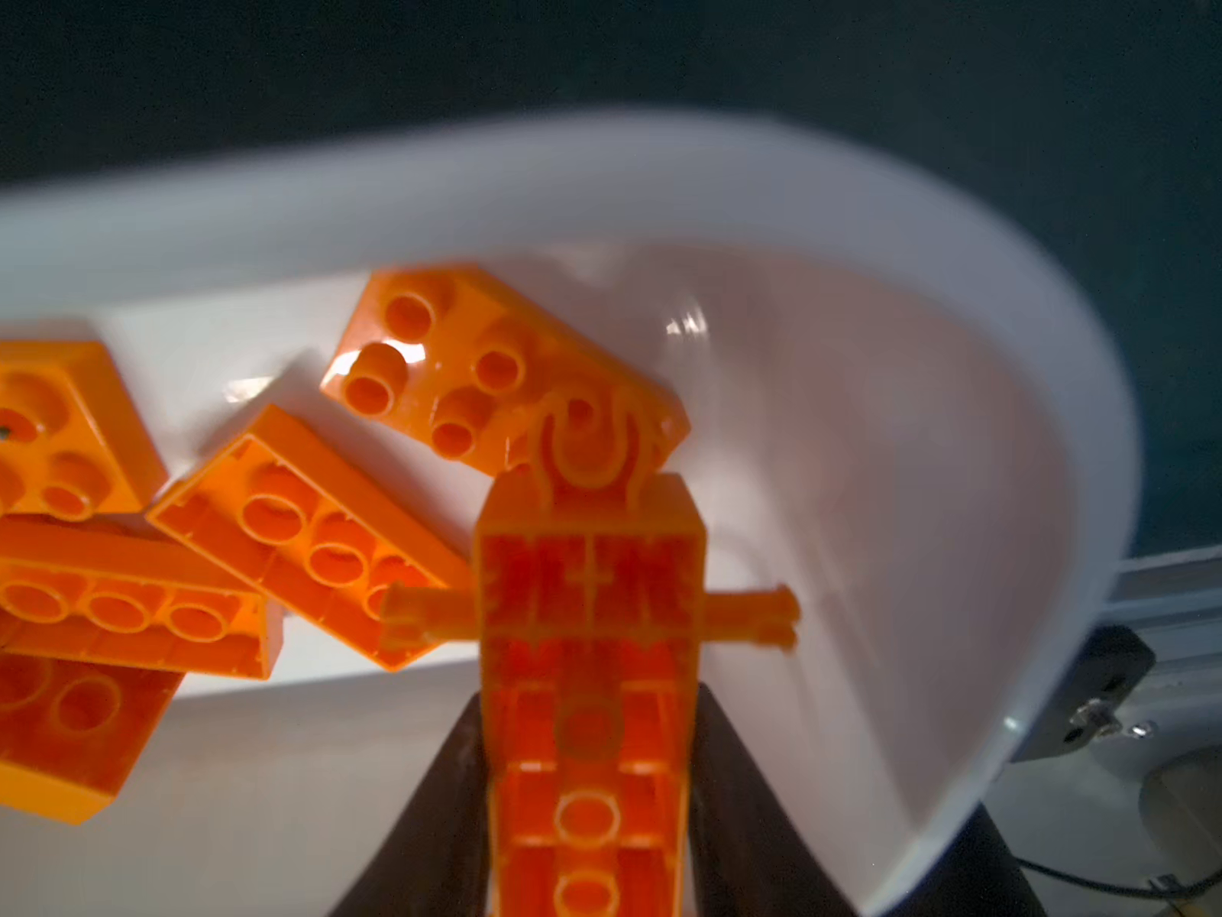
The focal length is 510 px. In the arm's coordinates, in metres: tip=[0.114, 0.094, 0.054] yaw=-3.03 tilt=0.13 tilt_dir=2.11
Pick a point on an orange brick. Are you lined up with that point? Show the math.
Orange brick: at (53, 590)
Going straight down, the gripper lands at: (573, 718)
Error right in the picture ≈ -0.108 m
Error up in the picture ≈ 0.007 m
Picture right, in the arm's axes = (cos(yaw), sin(yaw)) = (cos(-3.03), sin(-3.03)) = (-0.994, -0.111)
Picture up, in the arm's axes = (-sin(yaw), cos(yaw)) = (0.111, -0.994)
Move = error right * picture right + error up * picture up = -0.108 * (-0.994, -0.111) + 0.007 * (0.111, -0.994) = (0.108, 0.005) m
New position = tip + move = (0.114, 0.094) + (0.108, 0.005) = (0.222, 0.099) m
Length of the move = sqrt(0.108^2 + 0.005^2) = 0.108 m
Lined up (within 0.02 m)? 0.108 >= 0.02, so no
